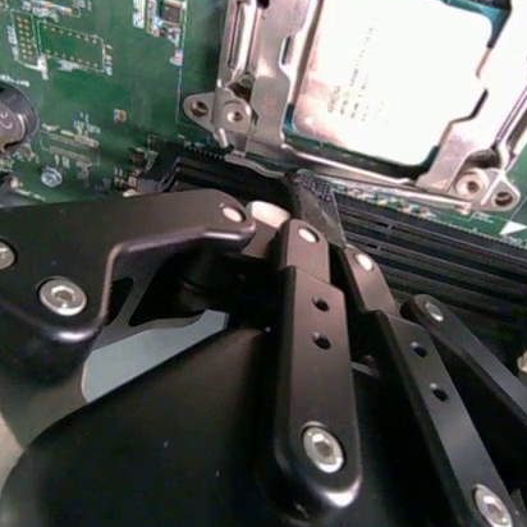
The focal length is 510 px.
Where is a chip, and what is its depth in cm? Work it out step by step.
Pixel: (402, 67)
Opposite edges: (310, 50), (480, 99)
Apparent span = √((480 − 310)² + (99 − 50)²) = 177 px
Real span ≈ 4.4 cm
Depth = focal length × real span ÷ apparent span = 510 × 4.4 ÷ 177 = 12.7 cm
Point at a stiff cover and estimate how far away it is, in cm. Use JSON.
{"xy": [251, 40], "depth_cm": 12.8}
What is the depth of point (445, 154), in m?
0.14
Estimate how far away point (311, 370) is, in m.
0.07
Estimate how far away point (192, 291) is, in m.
0.11
